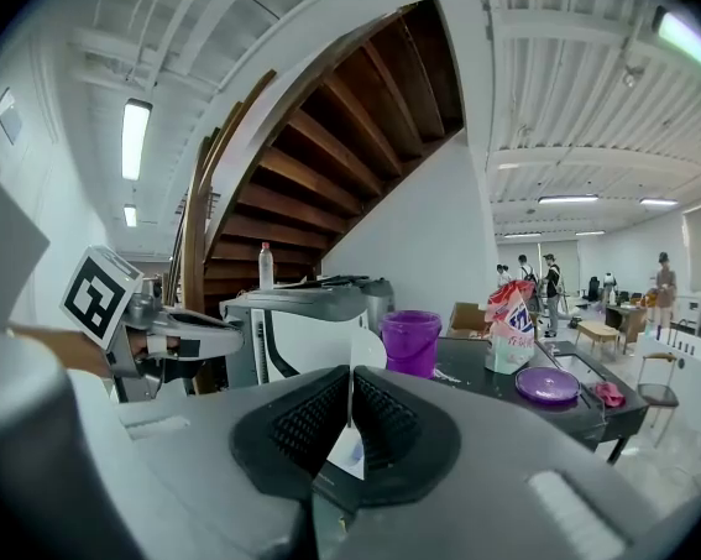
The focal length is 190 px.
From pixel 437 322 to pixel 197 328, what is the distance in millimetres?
456

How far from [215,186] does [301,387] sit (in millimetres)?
1740

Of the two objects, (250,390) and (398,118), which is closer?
(250,390)

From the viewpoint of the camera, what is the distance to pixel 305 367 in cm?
64.5

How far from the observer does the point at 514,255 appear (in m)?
3.297

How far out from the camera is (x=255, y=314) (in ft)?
2.296

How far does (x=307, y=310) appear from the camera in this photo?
0.658m

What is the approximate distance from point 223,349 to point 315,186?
52.52 inches

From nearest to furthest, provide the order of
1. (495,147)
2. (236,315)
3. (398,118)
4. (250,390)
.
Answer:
(250,390)
(236,315)
(398,118)
(495,147)

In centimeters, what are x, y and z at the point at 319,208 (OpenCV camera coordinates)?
(-28.1, -64.5, 160.6)

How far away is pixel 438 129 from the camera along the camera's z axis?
124.7 cm

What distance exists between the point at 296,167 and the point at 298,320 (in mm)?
1008

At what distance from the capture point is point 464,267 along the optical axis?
1479 millimetres

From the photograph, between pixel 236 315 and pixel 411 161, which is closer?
pixel 236 315

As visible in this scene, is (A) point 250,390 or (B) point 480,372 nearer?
(A) point 250,390

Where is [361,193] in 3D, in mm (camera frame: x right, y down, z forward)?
(102, -820, 1667)

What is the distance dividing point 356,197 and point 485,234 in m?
1.232

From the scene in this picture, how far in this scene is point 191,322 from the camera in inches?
7.25

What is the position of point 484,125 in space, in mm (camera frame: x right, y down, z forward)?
(1094, -1277, 1057)

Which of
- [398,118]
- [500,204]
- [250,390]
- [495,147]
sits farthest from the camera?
[500,204]

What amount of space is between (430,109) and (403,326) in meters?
1.605

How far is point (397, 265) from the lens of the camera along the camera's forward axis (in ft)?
5.736

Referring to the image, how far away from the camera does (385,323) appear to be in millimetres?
462
